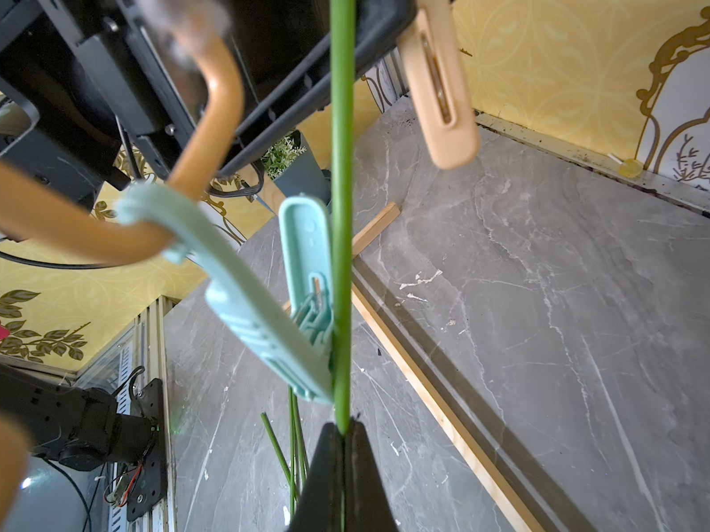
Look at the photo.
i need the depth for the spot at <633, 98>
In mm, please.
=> 352 mm.
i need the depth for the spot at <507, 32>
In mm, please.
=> 417 mm.
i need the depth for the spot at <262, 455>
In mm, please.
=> 395 mm.
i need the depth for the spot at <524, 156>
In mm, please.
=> 455 mm.
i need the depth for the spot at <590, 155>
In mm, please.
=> 421 mm.
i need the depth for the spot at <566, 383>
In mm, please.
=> 305 mm.
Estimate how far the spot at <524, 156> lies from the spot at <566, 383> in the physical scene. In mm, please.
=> 300 mm.
